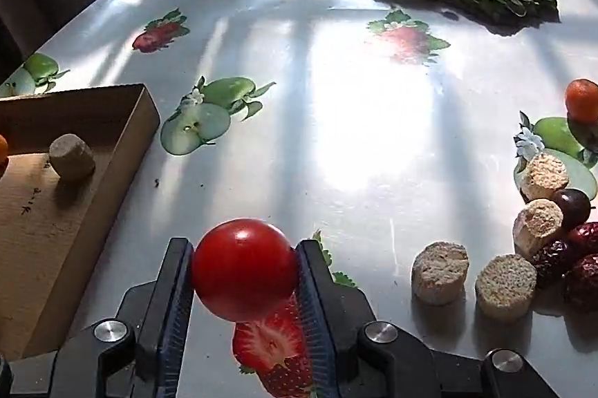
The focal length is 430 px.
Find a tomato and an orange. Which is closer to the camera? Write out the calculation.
Tomato: pixel (244, 262), depth ≈ 10.2 cm
Orange: pixel (585, 101), depth ≈ 21.0 cm
Depths: 10.2 < 21.0
Closer: tomato
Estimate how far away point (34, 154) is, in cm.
36.0
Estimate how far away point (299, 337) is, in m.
0.192
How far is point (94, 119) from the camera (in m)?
0.356
